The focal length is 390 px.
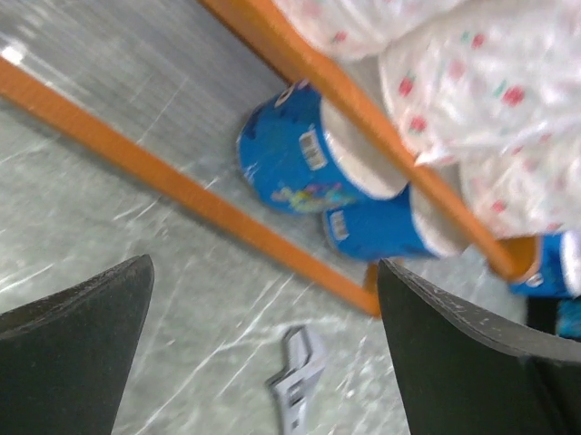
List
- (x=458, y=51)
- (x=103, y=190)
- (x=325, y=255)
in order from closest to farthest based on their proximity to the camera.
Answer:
(x=458, y=51)
(x=103, y=190)
(x=325, y=255)

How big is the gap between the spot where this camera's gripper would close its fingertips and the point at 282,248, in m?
0.20

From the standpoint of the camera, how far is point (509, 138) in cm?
21.8

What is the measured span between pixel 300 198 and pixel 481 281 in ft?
1.59

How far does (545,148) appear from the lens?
0.26m

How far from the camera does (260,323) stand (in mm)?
348

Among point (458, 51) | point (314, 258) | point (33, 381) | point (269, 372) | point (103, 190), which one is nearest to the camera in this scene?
point (33, 381)

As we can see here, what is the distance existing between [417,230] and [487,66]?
0.15m

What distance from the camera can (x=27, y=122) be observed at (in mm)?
246

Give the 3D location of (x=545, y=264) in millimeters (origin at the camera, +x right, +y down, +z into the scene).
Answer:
(436, 80, 677)

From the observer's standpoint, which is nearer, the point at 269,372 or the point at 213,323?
the point at 213,323

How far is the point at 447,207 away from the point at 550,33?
0.12 m

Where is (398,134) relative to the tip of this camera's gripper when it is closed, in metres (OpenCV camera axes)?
(0.077, -0.070, 0.096)

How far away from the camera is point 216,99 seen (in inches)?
13.49

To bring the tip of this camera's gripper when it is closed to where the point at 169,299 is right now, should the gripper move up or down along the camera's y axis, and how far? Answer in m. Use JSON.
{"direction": "down", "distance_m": 0.044}

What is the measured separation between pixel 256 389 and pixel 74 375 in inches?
10.59

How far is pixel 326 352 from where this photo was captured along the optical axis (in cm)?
38.0

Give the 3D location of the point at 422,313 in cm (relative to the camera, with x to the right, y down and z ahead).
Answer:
(3.5, 2.5, 10.3)

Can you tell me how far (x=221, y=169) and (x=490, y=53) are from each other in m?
0.22

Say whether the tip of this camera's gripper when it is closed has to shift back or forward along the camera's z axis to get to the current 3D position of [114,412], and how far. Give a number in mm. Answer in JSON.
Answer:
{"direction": "back", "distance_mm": 33}

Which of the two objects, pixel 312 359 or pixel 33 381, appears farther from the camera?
pixel 312 359

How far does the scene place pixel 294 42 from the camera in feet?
0.62

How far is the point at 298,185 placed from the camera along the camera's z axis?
0.30 metres

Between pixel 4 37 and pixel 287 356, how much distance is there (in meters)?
0.32

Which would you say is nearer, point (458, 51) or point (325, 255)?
point (458, 51)

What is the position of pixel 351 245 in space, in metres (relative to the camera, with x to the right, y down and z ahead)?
(0.059, 0.027, 0.382)

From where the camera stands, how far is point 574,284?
66.6 centimetres
